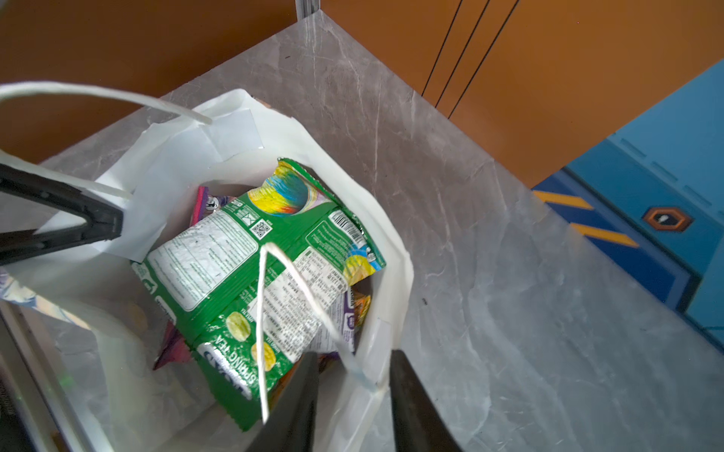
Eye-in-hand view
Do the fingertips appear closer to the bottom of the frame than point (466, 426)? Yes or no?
no
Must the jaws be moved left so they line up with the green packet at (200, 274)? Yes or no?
yes
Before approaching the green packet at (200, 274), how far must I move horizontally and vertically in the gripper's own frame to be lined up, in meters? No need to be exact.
0.10 m to the left; 0.02 m down
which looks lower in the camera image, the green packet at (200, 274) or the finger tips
the finger tips
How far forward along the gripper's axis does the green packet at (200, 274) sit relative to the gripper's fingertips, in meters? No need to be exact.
0.08 m
